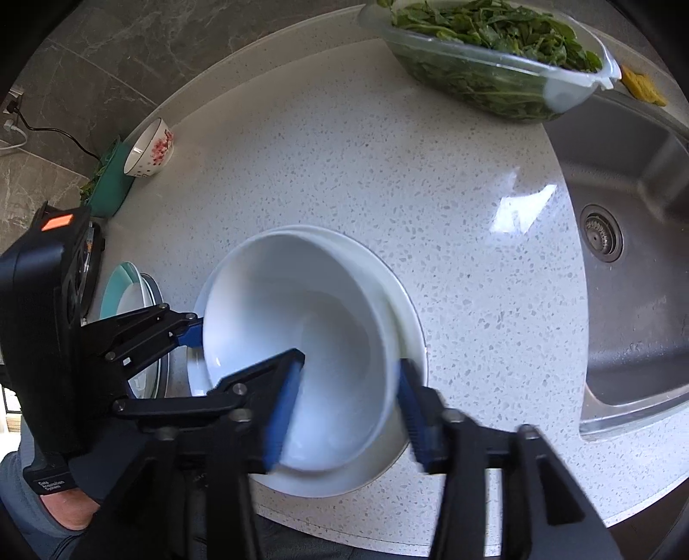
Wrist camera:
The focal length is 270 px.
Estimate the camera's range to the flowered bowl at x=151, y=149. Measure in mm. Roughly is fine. About 266 mm.
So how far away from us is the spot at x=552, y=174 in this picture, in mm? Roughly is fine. About 134 mm.
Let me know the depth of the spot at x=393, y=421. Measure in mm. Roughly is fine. About 100 mm.
